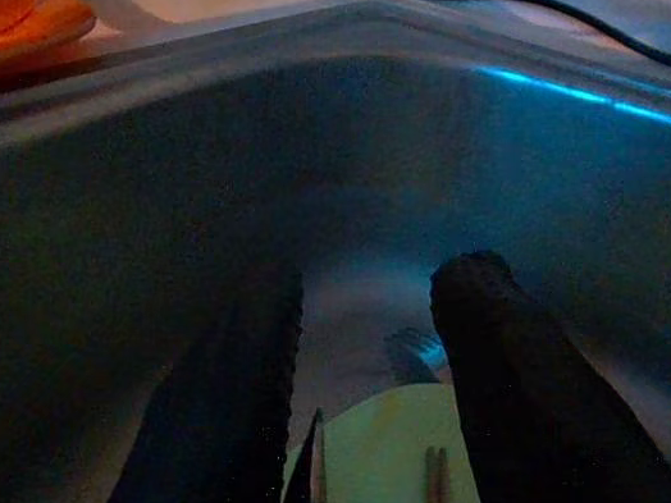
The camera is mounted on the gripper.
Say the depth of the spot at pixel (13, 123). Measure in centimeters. The distance from the camera to the spot at pixel (13, 123) is 17 cm.
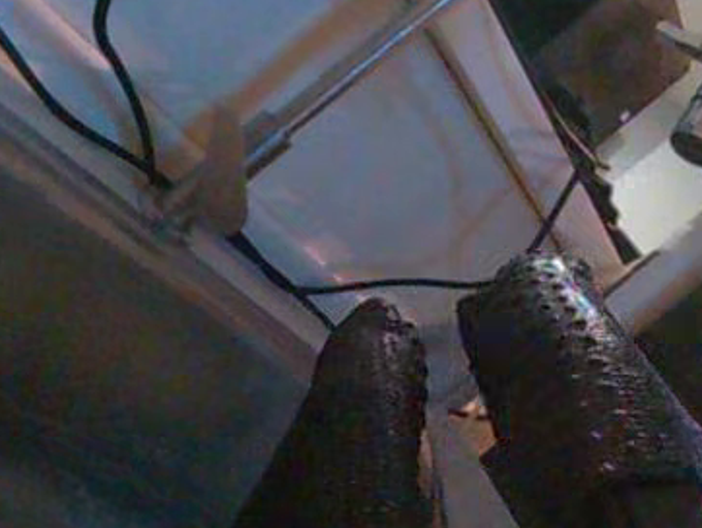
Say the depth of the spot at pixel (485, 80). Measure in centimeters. The distance from the camera to the spot at pixel (485, 80) is 50 cm.
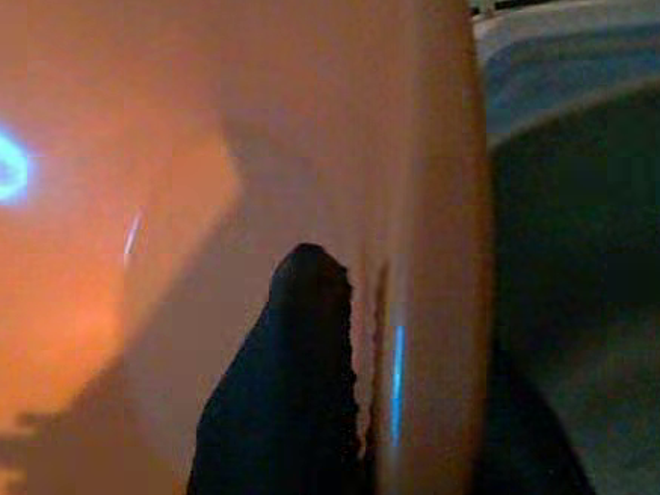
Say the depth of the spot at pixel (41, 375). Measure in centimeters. The distance from the camera to the spot at pixel (41, 375) is 19 cm.
